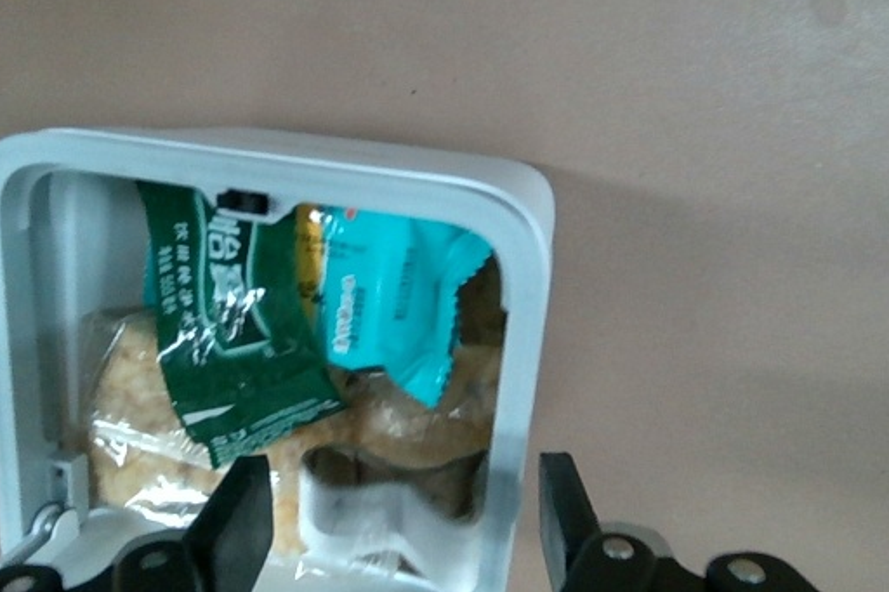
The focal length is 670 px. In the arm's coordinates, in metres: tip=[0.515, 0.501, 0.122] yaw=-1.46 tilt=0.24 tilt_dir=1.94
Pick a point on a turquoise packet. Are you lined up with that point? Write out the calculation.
Turquoise packet: pixel (401, 306)
Spot straight below the gripper: (427, 440)
Gap right in the image ≈ -0.002 m
Gap up in the image ≈ 0.042 m
Image right, in the arm's axes = (cos(yaw), sin(yaw)) = (cos(-1.46), sin(-1.46)) = (0.111, -0.994)
Image up, in the arm's axes = (-sin(yaw), cos(yaw)) = (0.994, 0.111)
Move = gap right × image right + gap up × image up = -0.002 × (0.111, -0.994) + 0.042 × (0.994, 0.111) = (0.042, 0.007) m
Target = tip + move = (0.515, 0.501) + (0.042, 0.007) = (0.557, 0.508) m
Length of the move = √(0.042² + 0.007²) = 0.043 m
Lined up (within 0.02 m)? 0.043 ≥ 0.02, so no
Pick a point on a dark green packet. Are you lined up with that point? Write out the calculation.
Dark green packet: pixel (228, 341)
Spot straight below the gripper: (427, 440)
Gap right in the image ≈ -0.054 m
Gap up in the image ≈ 0.028 m
Image right, in the arm's axes = (cos(yaw), sin(yaw)) = (cos(-1.46), sin(-1.46)) = (0.111, -0.994)
Image up, in the arm's axes = (-sin(yaw), cos(yaw)) = (0.994, 0.111)
Move = gap right × image right + gap up × image up = -0.054 × (0.111, -0.994) + 0.028 × (0.994, 0.111) = (0.022, 0.057) m
Target = tip + move = (0.515, 0.501) + (0.022, 0.057) = (0.537, 0.558) m
Length of the move = √(0.022² + 0.057²) = 0.061 m
Lined up (within 0.02 m)? 0.061 ≥ 0.02, so no
